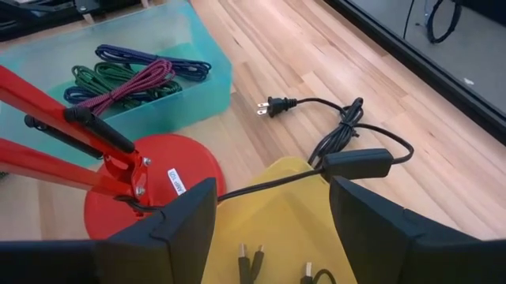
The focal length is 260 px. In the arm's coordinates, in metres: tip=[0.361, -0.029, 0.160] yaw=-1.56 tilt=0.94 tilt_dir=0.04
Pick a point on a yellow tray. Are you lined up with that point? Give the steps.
Yellow tray: at (278, 218)
Where the gripper would land, going straight down: (269, 257)
Offset right in the image ≈ 0.010 m
Offset up in the image ≈ 0.039 m
Image right, in the arm's axes = (cos(yaw), sin(yaw)) = (cos(-1.56), sin(-1.56)) = (0.011, -1.000)
Image up, in the arm's axes = (-sin(yaw), cos(yaw)) = (1.000, 0.011)
Move = offset right × image right + offset up × image up = 0.010 × (0.011, -1.000) + 0.039 × (1.000, 0.011) = (0.039, -0.010) m
New position = tip + move = (0.361, -0.029) + (0.039, -0.010) = (0.400, -0.039) m
Length of the move = √(0.039² + (-0.010)²) = 0.040 m
Lined up (within 0.02 m)? 0.040 ≥ 0.02, so no
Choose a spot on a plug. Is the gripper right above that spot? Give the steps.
Plug: at (277, 105)
Where the gripper would land, going straight down: (269, 257)
Offset right in the image ≈ 0.016 m
Offset up in the image ≈ 0.179 m
Image right, in the arm's axes = (cos(yaw), sin(yaw)) = (cos(-1.56), sin(-1.56)) = (0.011, -1.000)
Image up, in the arm's axes = (-sin(yaw), cos(yaw)) = (1.000, 0.011)
Move = offset right × image right + offset up × image up = 0.016 × (0.011, -1.000) + 0.179 × (1.000, 0.011) = (0.179, -0.014) m
New position = tip + move = (0.361, -0.029) + (0.179, -0.014) = (0.540, -0.043) m
Length of the move = √(0.179² + (-0.014)²) = 0.180 m
Lined up (within 0.02 m)? 0.180 ≥ 0.02, so no
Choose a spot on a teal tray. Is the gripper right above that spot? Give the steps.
Teal tray: at (164, 31)
Where the gripper would land, going straight down: (269, 257)
Offset right in the image ≈ -0.157 m
Offset up in the image ≈ 0.334 m
Image right, in the arm's axes = (cos(yaw), sin(yaw)) = (cos(-1.56), sin(-1.56)) = (0.011, -1.000)
Image up, in the arm's axes = (-sin(yaw), cos(yaw)) = (1.000, 0.011)
Move = offset right × image right + offset up × image up = -0.157 × (0.011, -1.000) + 0.334 × (1.000, 0.011) = (0.332, 0.161) m
New position = tip + move = (0.361, -0.029) + (0.332, 0.161) = (0.693, 0.132) m
Length of the move = √(0.332² + 0.161²) = 0.369 m
Lined up (within 0.02 m)? 0.369 ≥ 0.02, so no
